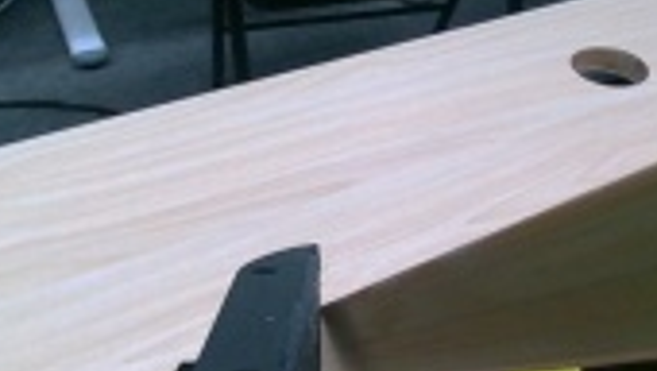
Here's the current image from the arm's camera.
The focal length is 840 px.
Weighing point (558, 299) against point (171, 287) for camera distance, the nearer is point (558, 299).
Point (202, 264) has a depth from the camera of 0.39 m.
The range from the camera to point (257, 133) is 0.48 m.
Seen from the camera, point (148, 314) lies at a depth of 0.37 m.
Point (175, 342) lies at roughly 0.36 m from the camera.
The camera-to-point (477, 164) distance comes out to 0.46 m.
